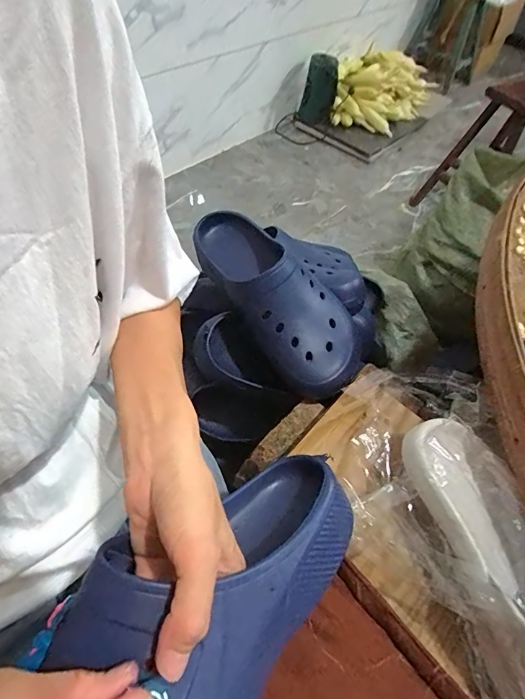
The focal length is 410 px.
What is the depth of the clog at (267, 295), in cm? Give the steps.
Opposite edges: (218, 211), (344, 387)
Real span ≈ 25.2 cm
Apparent span = √((344 - 218)² + (387 - 211)²) = 216 px
Depth = focal length · real span / apparent span = 410 · 25.2 / 216 = 47.8 cm
